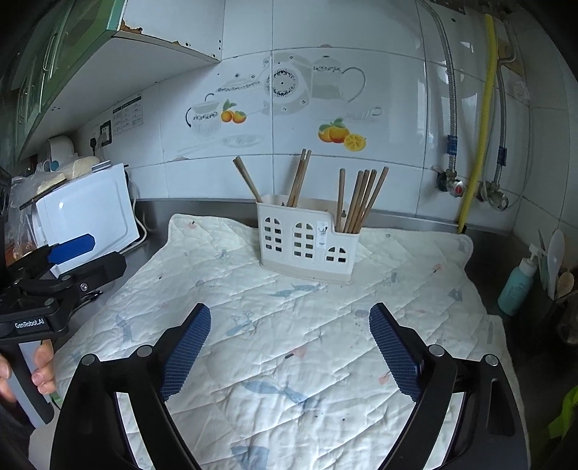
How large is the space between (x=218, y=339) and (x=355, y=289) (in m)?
0.26

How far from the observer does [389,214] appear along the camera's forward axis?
0.44 meters

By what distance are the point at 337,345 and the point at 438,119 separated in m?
0.47

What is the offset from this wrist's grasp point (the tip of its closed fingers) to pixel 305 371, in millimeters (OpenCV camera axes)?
(21, 125, 125)

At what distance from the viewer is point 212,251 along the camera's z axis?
52.0cm

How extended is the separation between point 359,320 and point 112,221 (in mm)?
643

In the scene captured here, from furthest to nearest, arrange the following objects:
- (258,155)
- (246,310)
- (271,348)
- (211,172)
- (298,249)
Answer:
(211,172) → (258,155) → (298,249) → (246,310) → (271,348)

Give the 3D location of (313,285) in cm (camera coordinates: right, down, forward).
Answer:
(4.8, 7.4, 41.7)

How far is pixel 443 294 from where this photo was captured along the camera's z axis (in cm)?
36.4

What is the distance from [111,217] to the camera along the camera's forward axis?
46.5 centimetres

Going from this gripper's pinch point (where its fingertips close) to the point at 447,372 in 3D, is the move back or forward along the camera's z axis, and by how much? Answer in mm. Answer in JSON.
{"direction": "back", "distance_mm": 75}

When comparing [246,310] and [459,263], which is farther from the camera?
[459,263]

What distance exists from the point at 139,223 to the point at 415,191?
0.78 m

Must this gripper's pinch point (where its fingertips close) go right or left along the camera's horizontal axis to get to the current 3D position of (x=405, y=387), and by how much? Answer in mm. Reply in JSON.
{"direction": "right", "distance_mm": 47}

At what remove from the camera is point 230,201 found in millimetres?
515

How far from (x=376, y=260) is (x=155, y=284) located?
48.1cm

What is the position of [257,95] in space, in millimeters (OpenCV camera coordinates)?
(-68, -325, 400)

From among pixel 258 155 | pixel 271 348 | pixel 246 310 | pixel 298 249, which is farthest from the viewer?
pixel 258 155

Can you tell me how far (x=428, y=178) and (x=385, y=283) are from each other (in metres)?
0.25

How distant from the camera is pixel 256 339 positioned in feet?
0.99

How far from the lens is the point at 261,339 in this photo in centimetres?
30.3

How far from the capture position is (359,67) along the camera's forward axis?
1.060 ft

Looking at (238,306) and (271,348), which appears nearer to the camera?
(271,348)

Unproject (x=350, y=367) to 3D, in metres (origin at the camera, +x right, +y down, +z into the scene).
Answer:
(0.082, 0.161, 0.256)

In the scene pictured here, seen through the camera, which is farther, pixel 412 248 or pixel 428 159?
pixel 412 248

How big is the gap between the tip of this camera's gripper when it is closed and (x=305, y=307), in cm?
24.4

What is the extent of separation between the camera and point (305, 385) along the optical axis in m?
0.24
